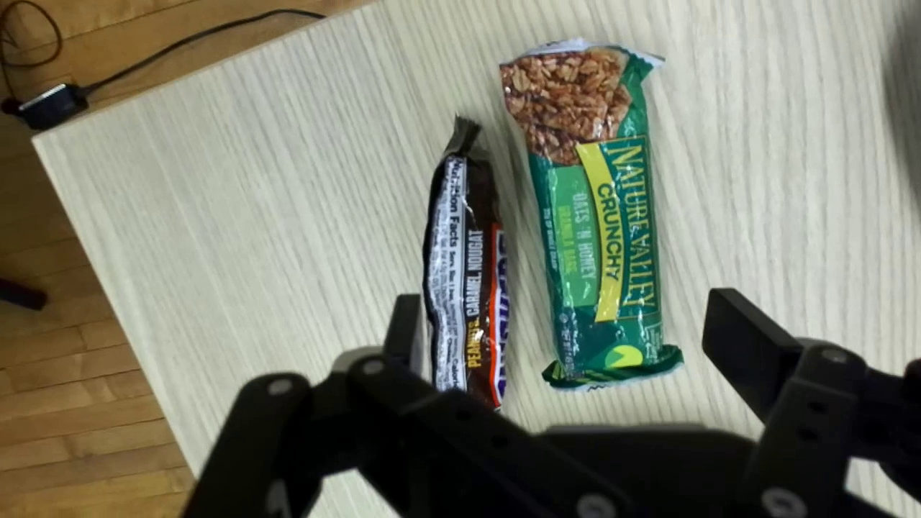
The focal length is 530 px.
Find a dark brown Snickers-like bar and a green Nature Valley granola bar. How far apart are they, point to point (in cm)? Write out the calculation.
Dark brown Snickers-like bar: pixel (463, 281), depth ≈ 20.2 cm
Green Nature Valley granola bar: pixel (601, 238), depth ≈ 19.2 cm
Difference across the image ≈ 5.3 cm
Depth difference = 20.2 - 19.2 = 1.0 cm
Total distance = sqrt(difference across the image^2 + depth difference^2) = sqrt(5.3^2 + 1.0^2) = 5.4 cm
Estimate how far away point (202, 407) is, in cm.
25.3
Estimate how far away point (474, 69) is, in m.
0.206
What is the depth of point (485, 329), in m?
0.211
